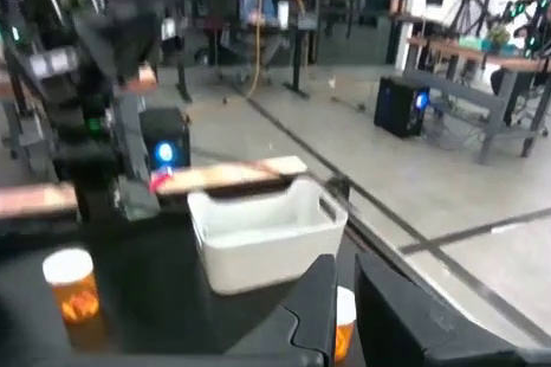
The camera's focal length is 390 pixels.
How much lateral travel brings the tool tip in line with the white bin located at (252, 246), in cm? 8.4 to the left
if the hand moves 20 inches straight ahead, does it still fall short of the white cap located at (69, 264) nope
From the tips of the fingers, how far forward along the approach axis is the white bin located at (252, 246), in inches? 12.6
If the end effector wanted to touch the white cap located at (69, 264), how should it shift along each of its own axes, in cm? 27.8 to the left, then 14.7 down, then 27.4 forward
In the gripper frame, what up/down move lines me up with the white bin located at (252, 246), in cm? 14.7 down
